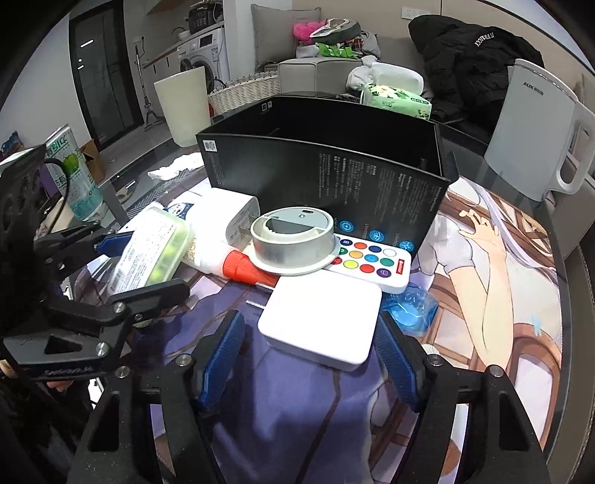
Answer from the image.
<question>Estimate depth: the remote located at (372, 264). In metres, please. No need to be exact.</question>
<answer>0.13 metres</answer>
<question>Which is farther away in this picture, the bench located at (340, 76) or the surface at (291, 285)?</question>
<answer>the bench located at (340, 76)</answer>
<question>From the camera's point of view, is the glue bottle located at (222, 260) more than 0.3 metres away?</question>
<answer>no</answer>
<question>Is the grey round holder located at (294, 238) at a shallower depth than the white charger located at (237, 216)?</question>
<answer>yes</answer>
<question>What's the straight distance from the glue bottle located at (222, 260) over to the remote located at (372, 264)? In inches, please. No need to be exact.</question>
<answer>4 inches</answer>
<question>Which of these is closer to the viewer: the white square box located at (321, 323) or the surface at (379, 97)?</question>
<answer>the white square box located at (321, 323)</answer>
